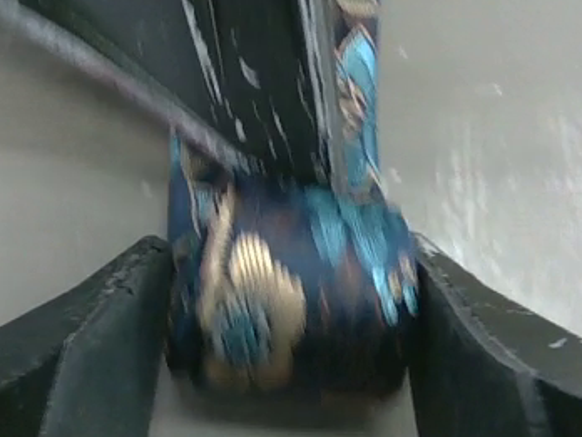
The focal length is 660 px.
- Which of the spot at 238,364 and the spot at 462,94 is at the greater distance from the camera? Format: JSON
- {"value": "spot at 462,94"}
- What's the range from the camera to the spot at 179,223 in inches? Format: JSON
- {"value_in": 5.5}
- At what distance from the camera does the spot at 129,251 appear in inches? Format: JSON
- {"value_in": 5.2}
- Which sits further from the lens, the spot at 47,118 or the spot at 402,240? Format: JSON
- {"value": "spot at 47,118"}
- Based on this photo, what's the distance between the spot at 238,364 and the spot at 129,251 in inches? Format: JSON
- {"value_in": 1.2}
